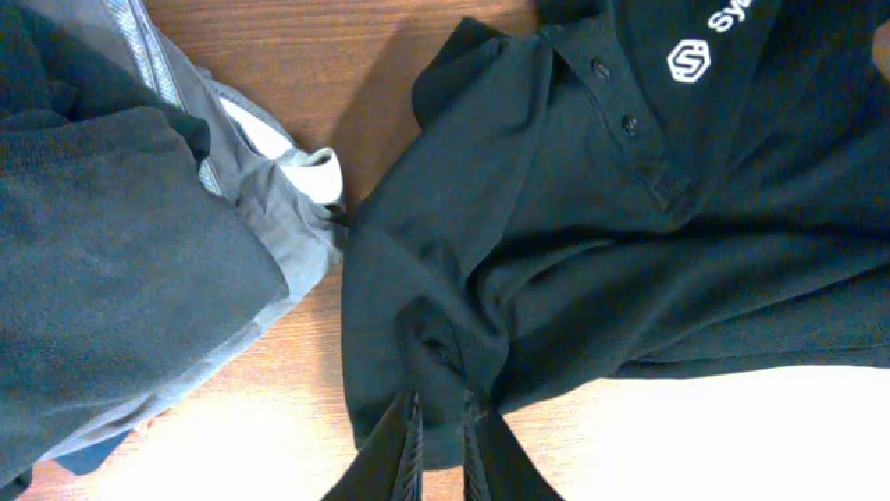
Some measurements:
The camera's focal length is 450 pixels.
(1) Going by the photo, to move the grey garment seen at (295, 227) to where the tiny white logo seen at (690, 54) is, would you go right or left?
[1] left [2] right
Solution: [2]
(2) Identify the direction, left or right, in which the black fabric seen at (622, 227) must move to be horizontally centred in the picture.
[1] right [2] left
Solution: [2]
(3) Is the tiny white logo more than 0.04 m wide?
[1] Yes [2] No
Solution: [2]
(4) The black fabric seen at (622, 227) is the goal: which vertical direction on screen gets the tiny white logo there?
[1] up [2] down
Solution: [2]
